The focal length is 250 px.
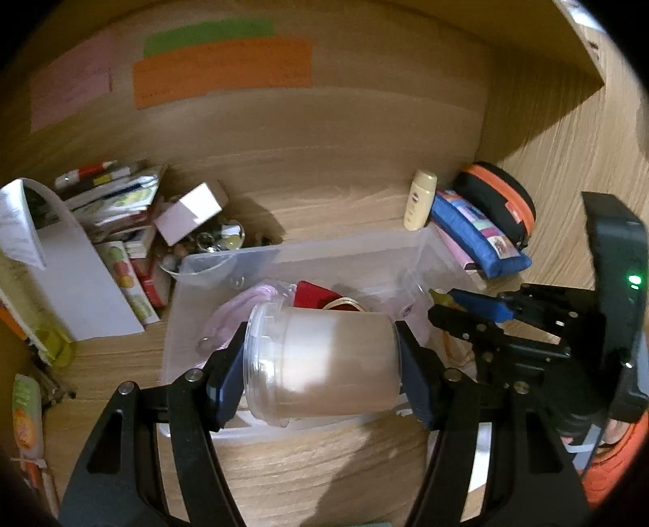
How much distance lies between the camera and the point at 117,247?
17.2 centimetres

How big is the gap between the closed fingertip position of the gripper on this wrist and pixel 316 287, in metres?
0.076

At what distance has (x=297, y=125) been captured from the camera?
26.7 cm

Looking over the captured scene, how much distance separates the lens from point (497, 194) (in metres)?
0.288

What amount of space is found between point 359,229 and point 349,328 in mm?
301

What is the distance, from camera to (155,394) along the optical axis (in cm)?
6.4

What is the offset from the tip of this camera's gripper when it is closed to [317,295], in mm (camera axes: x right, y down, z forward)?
(-5, -8, 72)

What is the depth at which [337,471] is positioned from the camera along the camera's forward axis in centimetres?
14.3

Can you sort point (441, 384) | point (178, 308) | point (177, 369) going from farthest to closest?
1. point (178, 308)
2. point (177, 369)
3. point (441, 384)

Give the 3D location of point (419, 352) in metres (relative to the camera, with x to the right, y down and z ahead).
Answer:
(0.037, 0.035, 0.088)

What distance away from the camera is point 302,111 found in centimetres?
25.6

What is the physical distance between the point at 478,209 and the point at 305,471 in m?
0.403

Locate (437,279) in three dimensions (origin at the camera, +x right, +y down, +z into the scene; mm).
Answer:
(120, 18, 245)

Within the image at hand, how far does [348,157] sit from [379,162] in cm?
5.1

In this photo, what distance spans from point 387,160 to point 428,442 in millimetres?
351

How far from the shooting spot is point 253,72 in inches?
8.13

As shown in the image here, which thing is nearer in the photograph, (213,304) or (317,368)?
(317,368)

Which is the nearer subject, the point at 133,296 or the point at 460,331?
the point at 460,331

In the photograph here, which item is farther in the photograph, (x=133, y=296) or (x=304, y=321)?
(x=133, y=296)

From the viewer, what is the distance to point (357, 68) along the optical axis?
0.772 feet

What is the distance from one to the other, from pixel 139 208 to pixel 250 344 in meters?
0.164

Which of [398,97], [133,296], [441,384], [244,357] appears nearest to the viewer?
[441,384]

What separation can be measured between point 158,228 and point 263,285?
129 millimetres

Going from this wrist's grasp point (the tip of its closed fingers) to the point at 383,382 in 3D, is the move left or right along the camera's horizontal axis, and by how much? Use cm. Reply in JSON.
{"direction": "right", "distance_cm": 2.5}

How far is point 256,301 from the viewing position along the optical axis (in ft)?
0.724

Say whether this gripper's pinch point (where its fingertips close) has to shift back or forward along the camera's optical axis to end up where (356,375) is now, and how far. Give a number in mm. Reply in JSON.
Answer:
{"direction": "back", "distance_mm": 37}

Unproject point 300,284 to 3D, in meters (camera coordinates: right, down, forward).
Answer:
(-0.020, 0.018, 0.208)
